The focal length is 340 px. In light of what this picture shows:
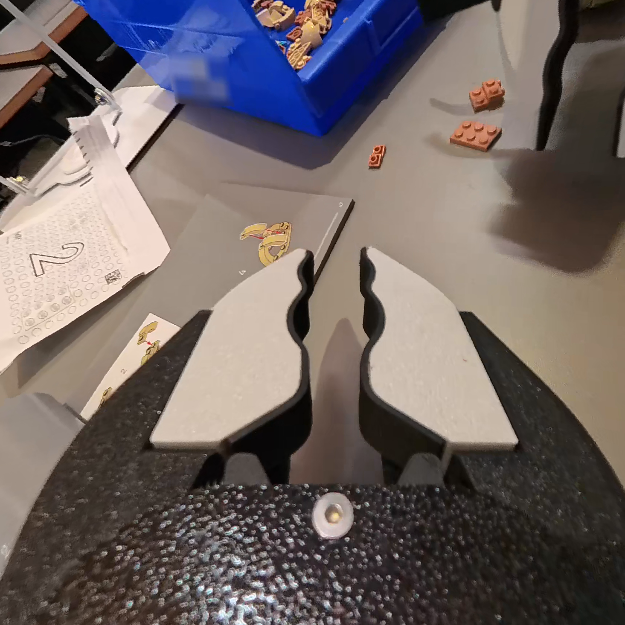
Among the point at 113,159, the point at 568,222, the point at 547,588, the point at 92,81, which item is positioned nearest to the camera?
the point at 547,588

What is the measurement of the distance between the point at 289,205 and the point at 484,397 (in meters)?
0.19

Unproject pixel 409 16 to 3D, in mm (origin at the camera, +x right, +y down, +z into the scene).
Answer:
(68, -206, 214)

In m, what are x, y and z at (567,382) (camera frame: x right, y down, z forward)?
(0.099, 0.026, 0.127)

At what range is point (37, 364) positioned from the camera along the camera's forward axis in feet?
0.90

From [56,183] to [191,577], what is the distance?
45.9 cm

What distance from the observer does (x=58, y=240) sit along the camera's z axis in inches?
12.49

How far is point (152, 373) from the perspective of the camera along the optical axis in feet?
0.26

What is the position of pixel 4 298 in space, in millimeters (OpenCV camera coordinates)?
(-231, -14, 281)

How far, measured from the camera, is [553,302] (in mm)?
139

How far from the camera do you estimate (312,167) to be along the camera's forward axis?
0.776 feet

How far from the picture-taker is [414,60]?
0.776 feet

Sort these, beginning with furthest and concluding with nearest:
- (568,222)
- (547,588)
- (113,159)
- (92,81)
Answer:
(92,81) → (113,159) → (568,222) → (547,588)

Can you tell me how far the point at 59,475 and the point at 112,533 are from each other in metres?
0.02

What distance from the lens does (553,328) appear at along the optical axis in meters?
0.14

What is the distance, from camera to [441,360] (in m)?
0.08

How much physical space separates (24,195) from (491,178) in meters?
0.46

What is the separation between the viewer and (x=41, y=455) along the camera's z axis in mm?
187

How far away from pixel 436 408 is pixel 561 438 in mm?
22

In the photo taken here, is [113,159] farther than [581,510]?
Yes

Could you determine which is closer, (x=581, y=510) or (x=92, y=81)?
(x=581, y=510)
